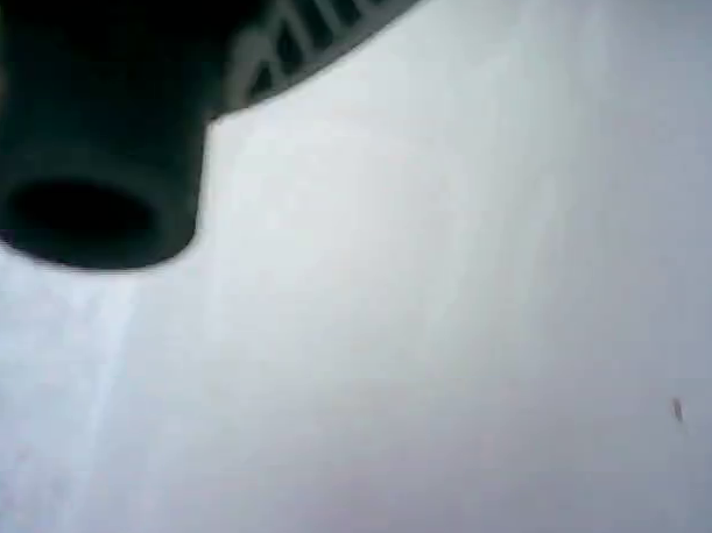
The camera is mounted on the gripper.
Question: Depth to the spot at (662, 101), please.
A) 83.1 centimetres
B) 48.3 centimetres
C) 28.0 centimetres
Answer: C

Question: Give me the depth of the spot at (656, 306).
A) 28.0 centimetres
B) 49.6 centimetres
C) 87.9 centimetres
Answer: A

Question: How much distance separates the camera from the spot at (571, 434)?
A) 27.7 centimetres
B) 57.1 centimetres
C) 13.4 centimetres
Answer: A

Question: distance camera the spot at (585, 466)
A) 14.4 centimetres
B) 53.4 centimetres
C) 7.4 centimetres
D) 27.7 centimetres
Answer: D

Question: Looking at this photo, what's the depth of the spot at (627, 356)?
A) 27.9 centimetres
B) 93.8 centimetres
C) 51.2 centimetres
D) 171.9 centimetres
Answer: A

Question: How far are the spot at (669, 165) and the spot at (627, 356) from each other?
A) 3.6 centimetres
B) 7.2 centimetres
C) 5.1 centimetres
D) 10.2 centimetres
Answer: D

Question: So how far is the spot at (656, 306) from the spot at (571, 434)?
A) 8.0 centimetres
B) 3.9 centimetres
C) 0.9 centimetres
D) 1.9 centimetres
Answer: A

